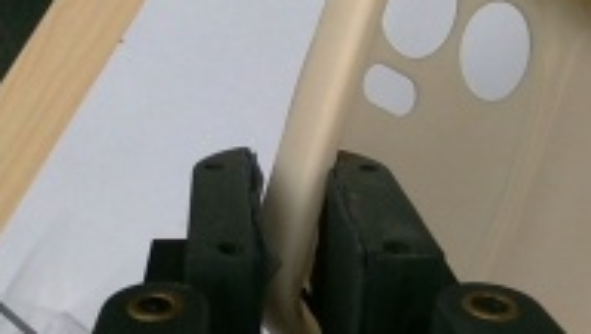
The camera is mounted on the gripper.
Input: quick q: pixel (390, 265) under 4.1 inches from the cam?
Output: yes
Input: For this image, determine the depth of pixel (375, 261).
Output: I'd estimate 3.2 inches.
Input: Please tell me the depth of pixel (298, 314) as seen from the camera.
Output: Roughly 4.2 inches.
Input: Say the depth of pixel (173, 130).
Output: Close to 14.6 inches.
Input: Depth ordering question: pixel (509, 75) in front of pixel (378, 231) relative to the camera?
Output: no
